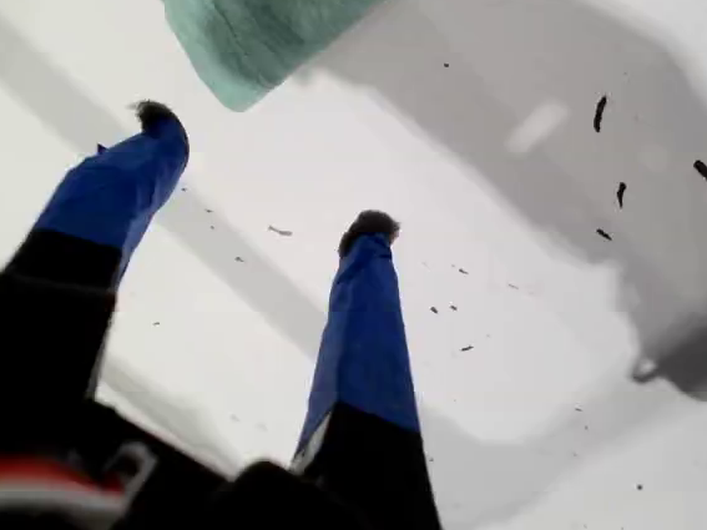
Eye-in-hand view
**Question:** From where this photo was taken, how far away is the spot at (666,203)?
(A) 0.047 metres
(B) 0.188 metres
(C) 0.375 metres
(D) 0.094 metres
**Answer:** B

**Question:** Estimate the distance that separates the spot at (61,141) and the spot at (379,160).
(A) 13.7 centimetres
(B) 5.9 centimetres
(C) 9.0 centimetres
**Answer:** A

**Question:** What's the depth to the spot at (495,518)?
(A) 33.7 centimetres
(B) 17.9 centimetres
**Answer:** A

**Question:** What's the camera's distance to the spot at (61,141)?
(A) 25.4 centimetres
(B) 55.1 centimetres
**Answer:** A

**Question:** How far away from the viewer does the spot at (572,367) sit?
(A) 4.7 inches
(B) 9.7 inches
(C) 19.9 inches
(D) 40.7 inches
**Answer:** B

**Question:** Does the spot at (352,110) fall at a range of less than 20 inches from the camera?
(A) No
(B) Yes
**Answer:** B

